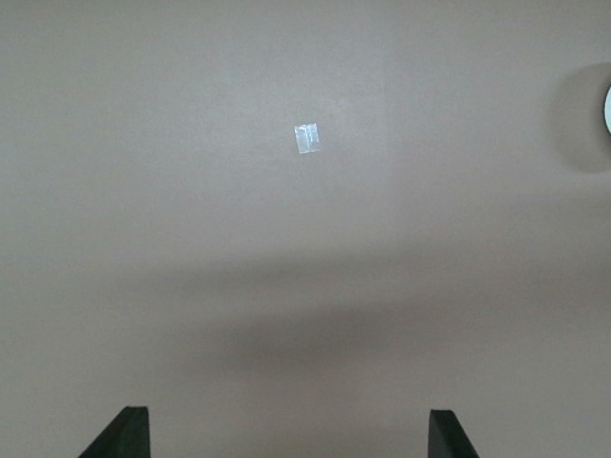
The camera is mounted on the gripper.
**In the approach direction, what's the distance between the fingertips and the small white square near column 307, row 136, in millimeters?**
Roughly 365 millimeters ahead of the tips.

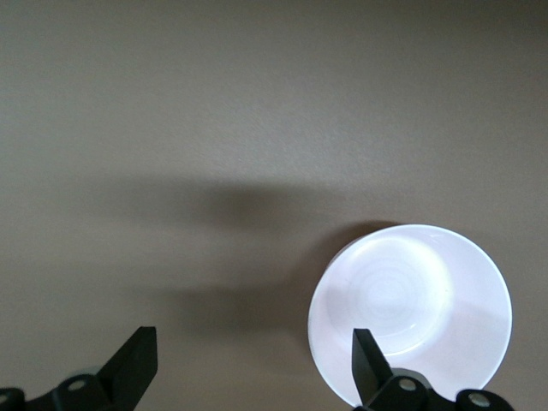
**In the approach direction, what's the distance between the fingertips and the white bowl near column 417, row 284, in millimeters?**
Roughly 67 millimeters ahead of the tips.

